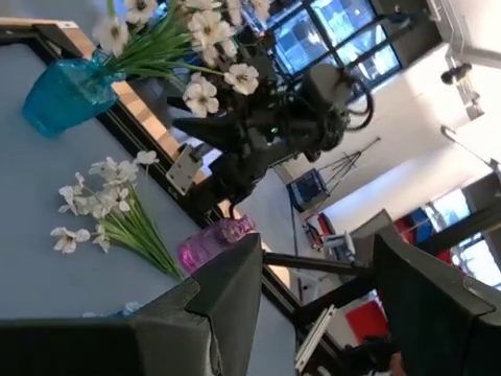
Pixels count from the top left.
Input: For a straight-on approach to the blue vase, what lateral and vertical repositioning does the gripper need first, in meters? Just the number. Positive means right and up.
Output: (-0.273, 0.027)
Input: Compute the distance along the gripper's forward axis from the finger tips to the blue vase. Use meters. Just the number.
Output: 0.324
